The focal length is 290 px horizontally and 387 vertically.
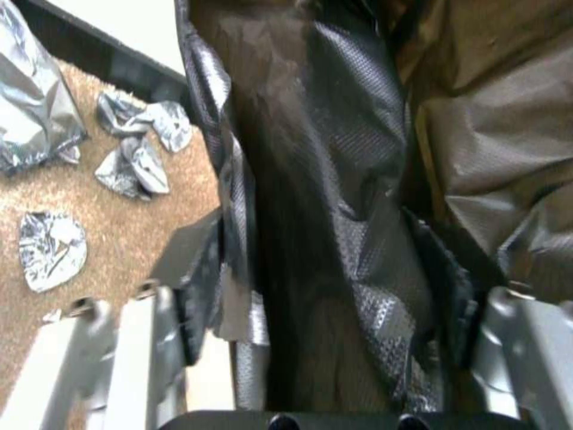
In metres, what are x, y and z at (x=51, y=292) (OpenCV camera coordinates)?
(-0.205, 0.050, 0.254)

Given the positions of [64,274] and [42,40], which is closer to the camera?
[64,274]

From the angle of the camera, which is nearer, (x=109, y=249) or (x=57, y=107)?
(x=57, y=107)

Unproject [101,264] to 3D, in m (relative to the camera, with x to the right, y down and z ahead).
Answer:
(-0.179, 0.035, 0.283)

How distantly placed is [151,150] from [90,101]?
0.254 feet

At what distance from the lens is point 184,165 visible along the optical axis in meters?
0.38

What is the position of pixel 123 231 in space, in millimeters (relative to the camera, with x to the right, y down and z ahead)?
(-169, 12, 305)

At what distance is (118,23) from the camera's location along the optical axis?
12.53 inches

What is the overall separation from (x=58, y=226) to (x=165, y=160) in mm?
123

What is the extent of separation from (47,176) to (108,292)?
0.11m

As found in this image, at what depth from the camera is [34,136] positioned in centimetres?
23.4

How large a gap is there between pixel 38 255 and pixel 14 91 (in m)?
0.11

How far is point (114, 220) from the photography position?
304 mm

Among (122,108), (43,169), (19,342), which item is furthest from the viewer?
(122,108)

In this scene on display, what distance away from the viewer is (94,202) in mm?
300

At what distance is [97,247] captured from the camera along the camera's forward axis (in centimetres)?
28.7

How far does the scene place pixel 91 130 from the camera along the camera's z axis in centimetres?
32.4

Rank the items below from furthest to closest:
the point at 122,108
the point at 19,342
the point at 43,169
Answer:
1. the point at 122,108
2. the point at 43,169
3. the point at 19,342

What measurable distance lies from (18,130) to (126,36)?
0.15m

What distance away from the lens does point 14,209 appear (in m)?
0.26

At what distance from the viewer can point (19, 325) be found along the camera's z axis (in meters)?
0.24

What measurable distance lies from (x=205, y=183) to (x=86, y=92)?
0.16 metres
